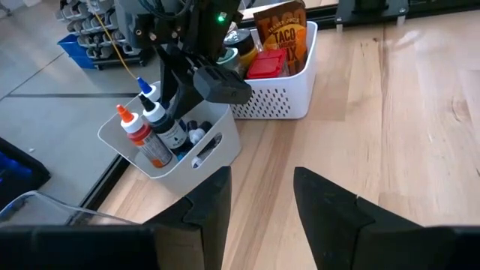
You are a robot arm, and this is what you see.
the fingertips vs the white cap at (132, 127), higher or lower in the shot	lower
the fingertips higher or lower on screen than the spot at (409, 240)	higher
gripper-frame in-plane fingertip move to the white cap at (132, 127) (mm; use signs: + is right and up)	[-162, -45]
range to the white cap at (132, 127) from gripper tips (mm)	278
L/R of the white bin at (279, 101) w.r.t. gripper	right
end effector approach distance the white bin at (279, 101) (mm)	247
